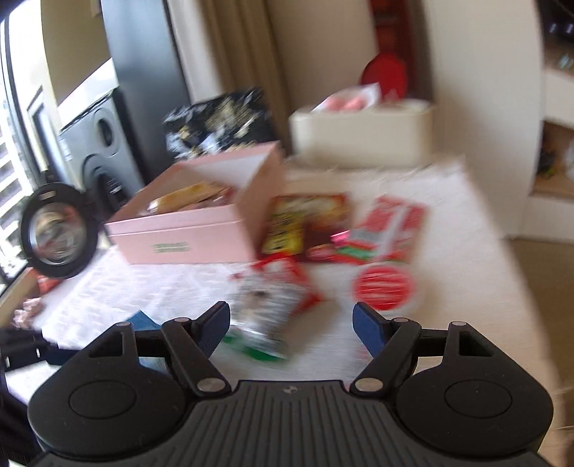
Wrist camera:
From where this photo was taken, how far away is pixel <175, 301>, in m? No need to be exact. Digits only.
0.25
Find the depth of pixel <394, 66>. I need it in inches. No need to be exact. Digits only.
21
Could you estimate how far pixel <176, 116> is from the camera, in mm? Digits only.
456
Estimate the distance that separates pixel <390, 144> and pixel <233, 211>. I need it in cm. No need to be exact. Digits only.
27
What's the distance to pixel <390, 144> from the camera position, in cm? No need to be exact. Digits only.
36
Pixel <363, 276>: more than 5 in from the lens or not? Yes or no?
yes
